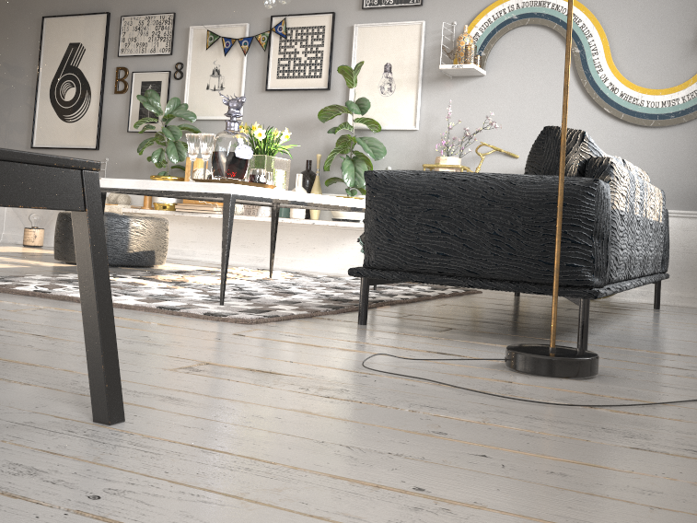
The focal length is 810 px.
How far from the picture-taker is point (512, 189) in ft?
9.10

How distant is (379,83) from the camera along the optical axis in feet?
19.6

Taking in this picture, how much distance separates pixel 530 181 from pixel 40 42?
20.3 feet

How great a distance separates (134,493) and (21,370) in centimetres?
90

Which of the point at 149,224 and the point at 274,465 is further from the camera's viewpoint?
the point at 149,224

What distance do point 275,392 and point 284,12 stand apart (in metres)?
5.12

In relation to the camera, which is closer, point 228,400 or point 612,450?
point 612,450

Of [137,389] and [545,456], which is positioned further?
[137,389]

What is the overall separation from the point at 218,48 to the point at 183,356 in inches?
194

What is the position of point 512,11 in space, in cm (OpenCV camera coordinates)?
(114, -173, 548)

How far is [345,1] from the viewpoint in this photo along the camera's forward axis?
20.1 feet

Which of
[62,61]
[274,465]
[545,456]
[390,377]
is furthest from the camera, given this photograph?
[62,61]

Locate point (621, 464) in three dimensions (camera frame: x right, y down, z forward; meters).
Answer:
(0.46, 0.34, 1.38)

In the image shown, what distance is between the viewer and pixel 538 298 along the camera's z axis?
193 inches

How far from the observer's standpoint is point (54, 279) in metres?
3.95

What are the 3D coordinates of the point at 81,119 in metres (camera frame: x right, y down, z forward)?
(-2.39, -1.28, 7.35)

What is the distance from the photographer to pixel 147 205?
6692mm

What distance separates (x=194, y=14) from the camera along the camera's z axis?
6792 mm

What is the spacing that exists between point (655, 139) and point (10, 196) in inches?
181

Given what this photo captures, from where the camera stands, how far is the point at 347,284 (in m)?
4.86

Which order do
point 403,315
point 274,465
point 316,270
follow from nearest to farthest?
point 274,465
point 403,315
point 316,270

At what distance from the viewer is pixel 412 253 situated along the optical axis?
9.61 feet

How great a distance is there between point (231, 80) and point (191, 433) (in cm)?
549
